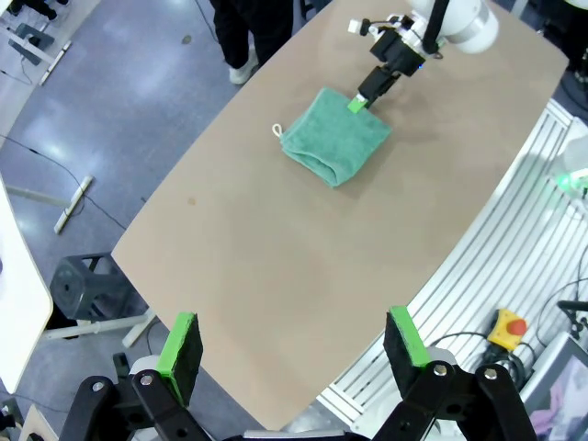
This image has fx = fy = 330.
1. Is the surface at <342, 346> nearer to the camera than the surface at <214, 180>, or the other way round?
The surface at <342, 346>
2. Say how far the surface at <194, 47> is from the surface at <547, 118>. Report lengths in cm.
200.9 cm
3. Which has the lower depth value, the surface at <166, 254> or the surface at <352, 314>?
The surface at <352, 314>
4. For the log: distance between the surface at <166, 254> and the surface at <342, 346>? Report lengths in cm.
44.3 cm
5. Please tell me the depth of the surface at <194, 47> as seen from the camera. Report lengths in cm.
190.2 cm
